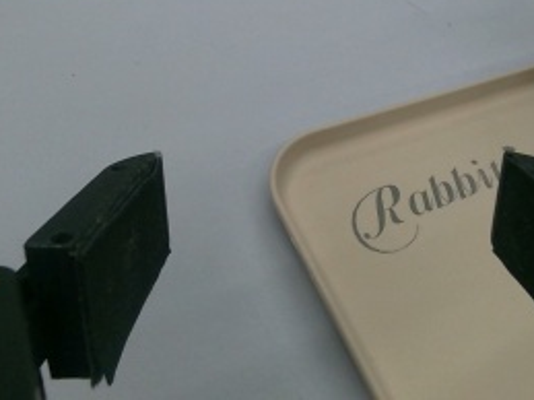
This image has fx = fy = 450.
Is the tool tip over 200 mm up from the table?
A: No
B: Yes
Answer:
A: No
